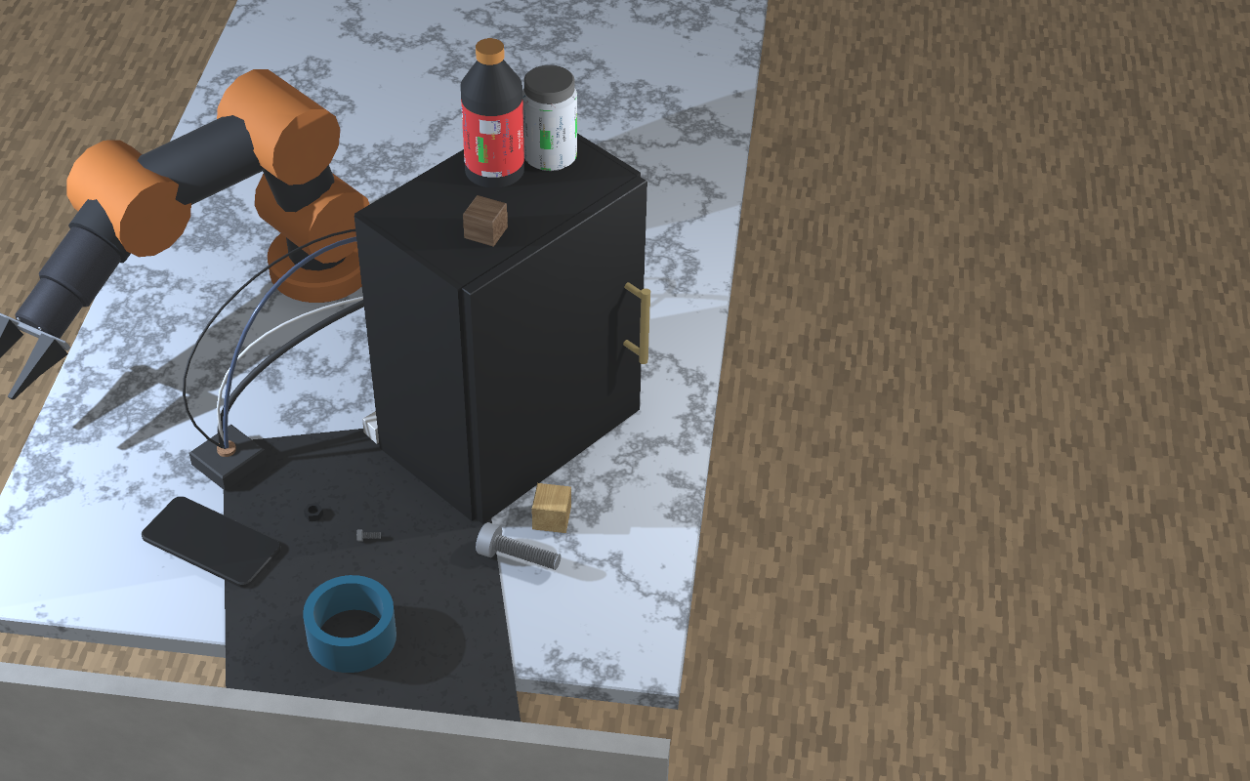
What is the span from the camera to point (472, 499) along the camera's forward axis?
219.6 centimetres

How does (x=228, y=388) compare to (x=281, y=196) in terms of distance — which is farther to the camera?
(x=281, y=196)

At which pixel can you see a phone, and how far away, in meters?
(211, 541), 2.182 meters

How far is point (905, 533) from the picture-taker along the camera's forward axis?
3.15 meters

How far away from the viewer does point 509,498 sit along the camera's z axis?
2.23 metres

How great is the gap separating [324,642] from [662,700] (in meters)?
0.37

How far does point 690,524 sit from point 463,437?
11.76 inches

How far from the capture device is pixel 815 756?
111.86 inches

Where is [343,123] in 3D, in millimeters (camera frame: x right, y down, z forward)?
(-413, -391, 2757)

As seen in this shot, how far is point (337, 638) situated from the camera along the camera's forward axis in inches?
80.22

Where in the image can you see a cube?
(551, 508)

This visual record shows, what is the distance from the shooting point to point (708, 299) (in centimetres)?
250.4

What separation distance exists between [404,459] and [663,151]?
0.70 meters

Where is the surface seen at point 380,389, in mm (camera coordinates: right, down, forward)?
(-288, -2, 2214)

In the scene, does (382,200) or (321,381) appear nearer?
(382,200)

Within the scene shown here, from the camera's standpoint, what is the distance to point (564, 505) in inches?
86.25

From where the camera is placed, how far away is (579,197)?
2.07 m

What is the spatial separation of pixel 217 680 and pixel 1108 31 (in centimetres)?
247.5
